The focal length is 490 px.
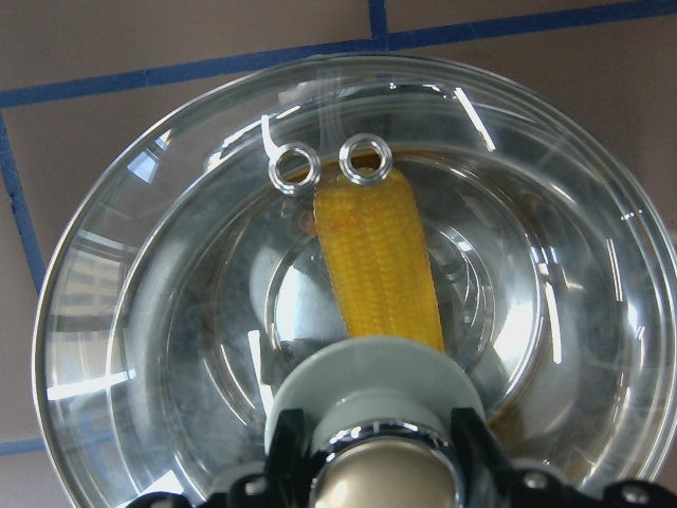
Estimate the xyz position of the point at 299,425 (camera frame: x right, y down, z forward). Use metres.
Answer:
(-0.013, 0.051, 0.144)

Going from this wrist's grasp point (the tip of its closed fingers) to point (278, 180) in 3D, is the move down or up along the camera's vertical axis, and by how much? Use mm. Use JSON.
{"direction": "up", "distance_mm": 87}

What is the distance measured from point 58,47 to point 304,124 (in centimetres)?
20.1

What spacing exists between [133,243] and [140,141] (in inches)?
1.49

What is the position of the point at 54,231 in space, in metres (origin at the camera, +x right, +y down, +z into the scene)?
(-0.188, -0.013, 0.315)

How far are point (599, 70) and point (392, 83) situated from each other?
18.8 cm

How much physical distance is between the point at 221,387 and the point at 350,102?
0.151 meters

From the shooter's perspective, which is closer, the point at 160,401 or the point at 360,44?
the point at 160,401

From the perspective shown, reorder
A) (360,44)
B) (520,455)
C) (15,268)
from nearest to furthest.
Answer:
(520,455) → (360,44) → (15,268)

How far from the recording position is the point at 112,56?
0.289 metres

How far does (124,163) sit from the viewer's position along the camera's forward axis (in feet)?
0.557

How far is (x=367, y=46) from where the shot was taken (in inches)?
11.48

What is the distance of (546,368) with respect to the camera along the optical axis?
0.862ft

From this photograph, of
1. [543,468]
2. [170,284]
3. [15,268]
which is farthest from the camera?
[15,268]

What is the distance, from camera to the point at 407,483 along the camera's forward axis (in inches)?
5.03

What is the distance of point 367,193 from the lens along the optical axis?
0.726 ft

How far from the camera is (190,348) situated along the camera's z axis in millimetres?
227

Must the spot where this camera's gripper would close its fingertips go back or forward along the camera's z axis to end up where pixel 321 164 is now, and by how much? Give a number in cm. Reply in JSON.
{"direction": "forward", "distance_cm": 3.4}

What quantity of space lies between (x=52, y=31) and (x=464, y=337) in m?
0.301

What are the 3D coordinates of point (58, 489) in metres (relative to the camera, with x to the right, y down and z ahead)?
(-0.215, 0.179, 0.364)

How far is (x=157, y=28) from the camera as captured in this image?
28.6 cm

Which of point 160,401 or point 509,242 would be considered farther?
point 509,242

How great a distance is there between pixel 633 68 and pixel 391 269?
0.208 m

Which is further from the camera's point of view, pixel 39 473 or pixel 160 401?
pixel 39 473

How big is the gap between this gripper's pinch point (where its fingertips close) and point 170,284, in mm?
102

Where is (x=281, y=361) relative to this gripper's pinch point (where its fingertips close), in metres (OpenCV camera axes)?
(-0.045, 0.000, 0.107)

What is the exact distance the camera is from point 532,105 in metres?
0.184
